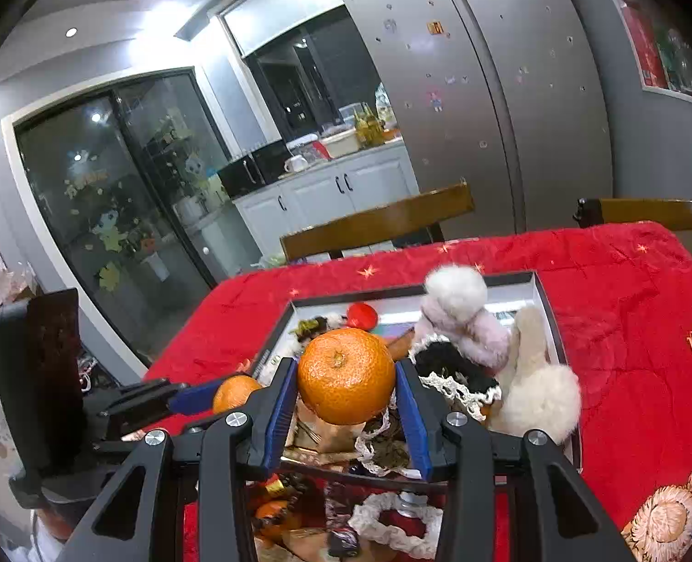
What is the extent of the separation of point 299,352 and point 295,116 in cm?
208.6

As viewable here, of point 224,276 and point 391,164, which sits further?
point 224,276

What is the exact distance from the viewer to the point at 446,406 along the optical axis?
0.09 metres

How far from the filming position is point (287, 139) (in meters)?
1.99

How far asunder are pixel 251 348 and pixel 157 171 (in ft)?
5.78

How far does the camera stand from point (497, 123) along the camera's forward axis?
0.82 meters

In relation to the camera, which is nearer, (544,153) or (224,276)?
(544,153)

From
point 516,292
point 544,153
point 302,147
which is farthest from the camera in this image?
point 302,147

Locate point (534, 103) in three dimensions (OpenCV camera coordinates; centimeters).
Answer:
(68.8, -66.4, 70.9)

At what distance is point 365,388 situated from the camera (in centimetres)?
10.3

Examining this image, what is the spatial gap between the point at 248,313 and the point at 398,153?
50.69 inches

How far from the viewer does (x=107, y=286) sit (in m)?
1.15

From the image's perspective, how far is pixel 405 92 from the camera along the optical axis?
0.87 meters

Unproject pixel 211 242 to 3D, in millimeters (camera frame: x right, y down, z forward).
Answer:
(-1001, -291, 1928)

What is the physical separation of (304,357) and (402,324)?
0.719ft

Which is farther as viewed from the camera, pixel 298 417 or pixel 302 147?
pixel 302 147

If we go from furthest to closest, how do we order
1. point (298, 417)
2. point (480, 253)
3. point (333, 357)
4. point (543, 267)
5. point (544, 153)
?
point (544, 153) > point (480, 253) > point (543, 267) > point (298, 417) > point (333, 357)

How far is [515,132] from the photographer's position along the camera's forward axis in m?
0.81

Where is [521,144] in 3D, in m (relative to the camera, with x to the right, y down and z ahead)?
(0.665, -0.528, 0.828)

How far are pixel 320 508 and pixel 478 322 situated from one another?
0.20 metres

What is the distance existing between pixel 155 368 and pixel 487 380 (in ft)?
1.85

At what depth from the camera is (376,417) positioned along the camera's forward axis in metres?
0.12

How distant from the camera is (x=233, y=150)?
2.03 meters
